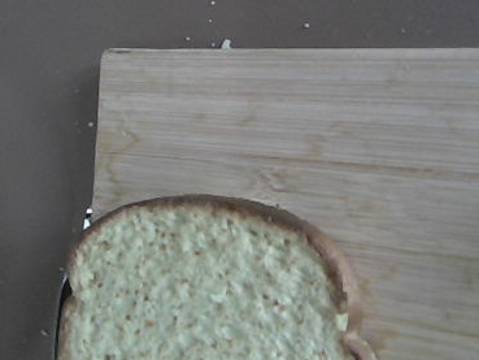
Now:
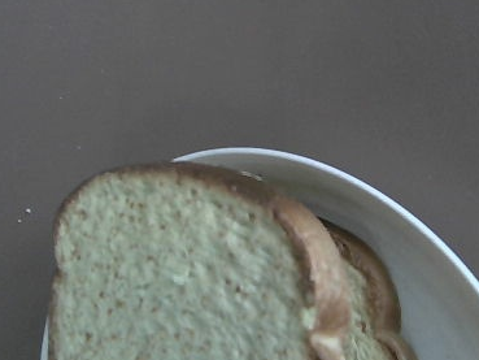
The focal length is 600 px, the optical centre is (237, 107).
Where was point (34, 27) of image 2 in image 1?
out of view
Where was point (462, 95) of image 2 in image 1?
out of view
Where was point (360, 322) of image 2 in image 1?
out of view
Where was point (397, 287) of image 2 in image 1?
out of view
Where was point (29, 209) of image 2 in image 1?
out of view
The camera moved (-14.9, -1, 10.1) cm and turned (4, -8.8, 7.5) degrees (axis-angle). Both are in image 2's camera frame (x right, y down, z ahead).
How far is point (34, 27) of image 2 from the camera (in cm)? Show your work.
In image 1: out of view, so can't triangulate
Estimated depth: about 31.5 cm
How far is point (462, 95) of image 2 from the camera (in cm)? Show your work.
In image 1: out of view, so can't triangulate
Estimated depth: about 20.0 cm
